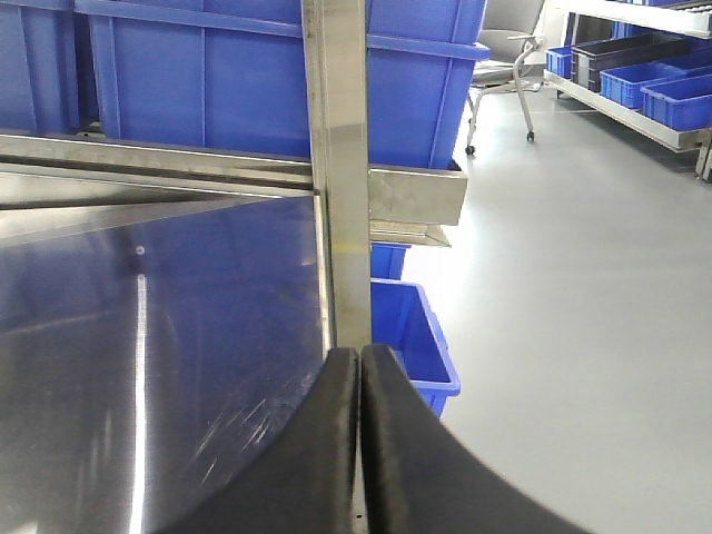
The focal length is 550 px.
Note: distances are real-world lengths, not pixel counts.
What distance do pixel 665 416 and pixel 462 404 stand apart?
486mm

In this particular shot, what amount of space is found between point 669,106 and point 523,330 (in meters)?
1.84

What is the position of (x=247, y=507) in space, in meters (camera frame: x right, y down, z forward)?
(-0.012, 0.029, 0.063)

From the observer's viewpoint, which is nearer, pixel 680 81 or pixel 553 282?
pixel 553 282

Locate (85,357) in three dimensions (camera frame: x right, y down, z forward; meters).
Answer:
(-0.178, 0.071, 0.368)

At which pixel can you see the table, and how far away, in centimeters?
(223, 323), 40.5 centimeters

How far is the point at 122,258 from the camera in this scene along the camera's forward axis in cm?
49.6

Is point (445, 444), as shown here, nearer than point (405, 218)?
Yes

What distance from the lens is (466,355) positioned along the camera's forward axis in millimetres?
1565

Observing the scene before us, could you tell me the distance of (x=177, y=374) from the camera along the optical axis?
1.159 feet

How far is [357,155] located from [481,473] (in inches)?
21.92

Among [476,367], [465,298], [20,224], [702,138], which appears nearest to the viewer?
[20,224]

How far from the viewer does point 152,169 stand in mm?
660

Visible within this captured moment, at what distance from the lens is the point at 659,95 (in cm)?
288.0

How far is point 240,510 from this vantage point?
0.06m

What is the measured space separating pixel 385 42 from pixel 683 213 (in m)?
2.25

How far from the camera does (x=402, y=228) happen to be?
748 mm

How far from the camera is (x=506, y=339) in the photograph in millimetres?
1624

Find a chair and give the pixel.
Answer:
(501, 67)
